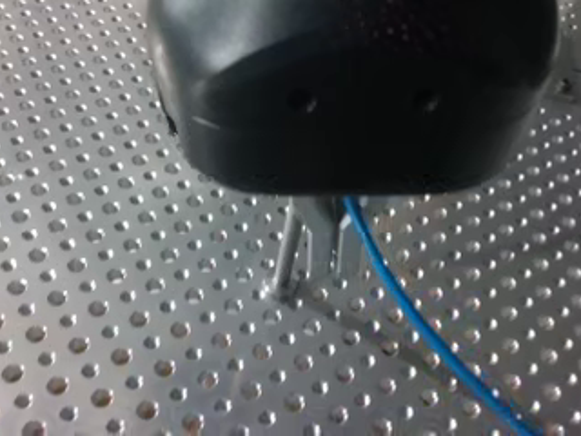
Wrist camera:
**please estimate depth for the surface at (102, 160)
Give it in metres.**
Looks like 0.32 metres.

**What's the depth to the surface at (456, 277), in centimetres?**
It's roughly 30 centimetres from the lens.

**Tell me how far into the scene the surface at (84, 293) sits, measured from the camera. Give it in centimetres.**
The camera is 27 centimetres from the surface at (84, 293).

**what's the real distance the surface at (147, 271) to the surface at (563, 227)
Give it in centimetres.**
I get 25 centimetres.

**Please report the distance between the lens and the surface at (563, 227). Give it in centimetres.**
It's roughly 34 centimetres from the lens.

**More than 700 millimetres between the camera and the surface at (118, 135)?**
no

